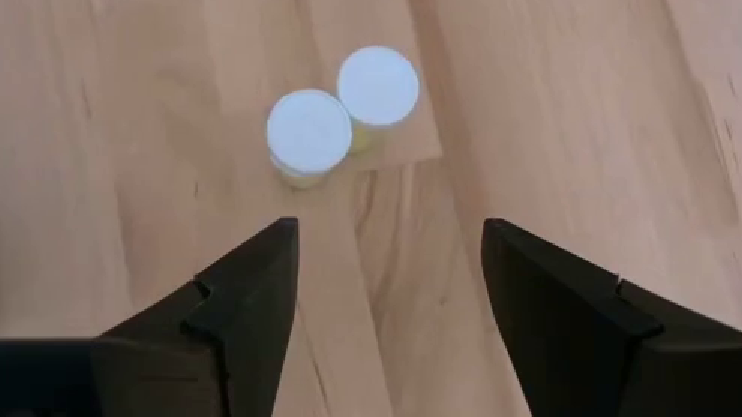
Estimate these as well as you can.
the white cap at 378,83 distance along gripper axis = 58 mm
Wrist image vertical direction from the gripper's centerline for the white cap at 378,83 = up
